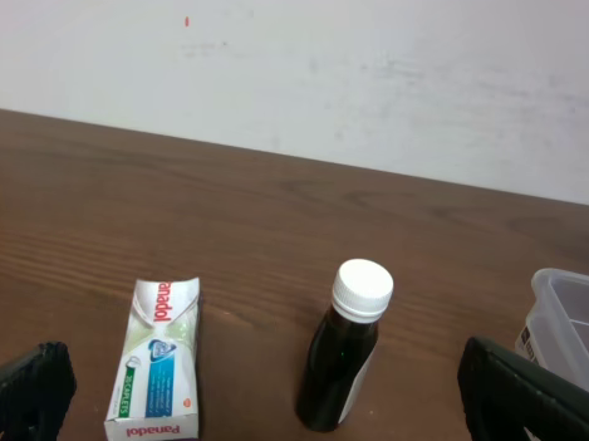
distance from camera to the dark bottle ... 22.1 cm.
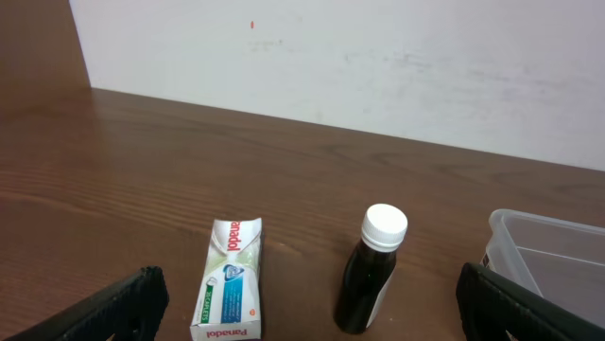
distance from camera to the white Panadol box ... 23.3 cm.
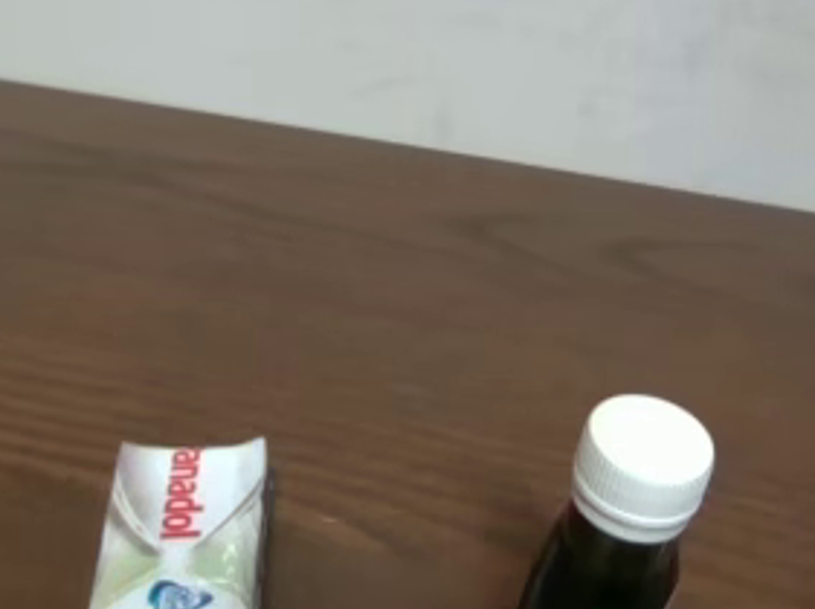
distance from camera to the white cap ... 21.3 cm.
